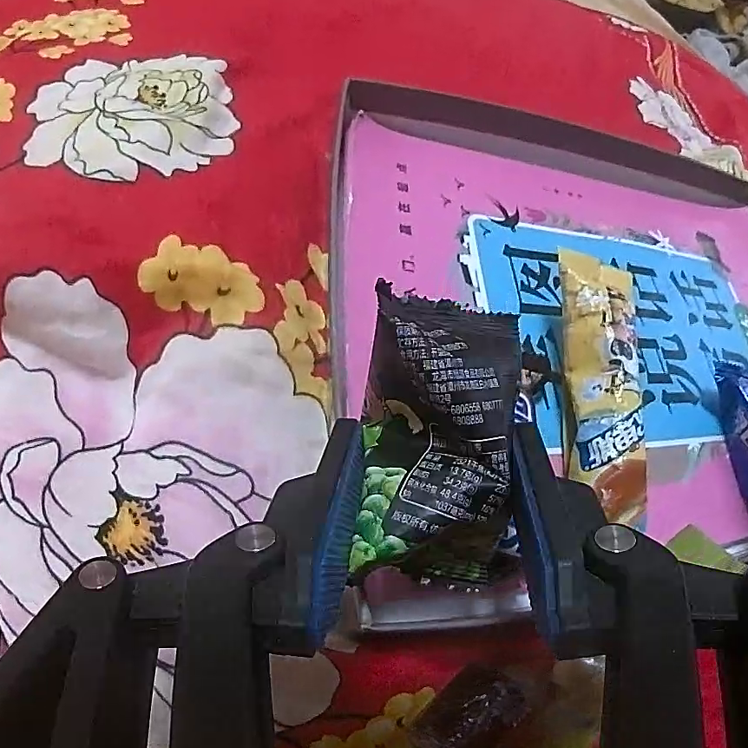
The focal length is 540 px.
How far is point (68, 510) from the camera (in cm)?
11.7
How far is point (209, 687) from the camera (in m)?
0.046
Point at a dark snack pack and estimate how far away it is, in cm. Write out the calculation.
Pixel: (444, 364)
Opposite edges: (364, 427), (510, 441)
Apparent size = sqrt((510 - 364)^2 + (441 - 427)^2) = 147 px
Physical size: about 3.1 cm
Depth = focal length * physical size / apparent size = 540 * 3.1 / 147 = 11.4 cm
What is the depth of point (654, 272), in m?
0.268
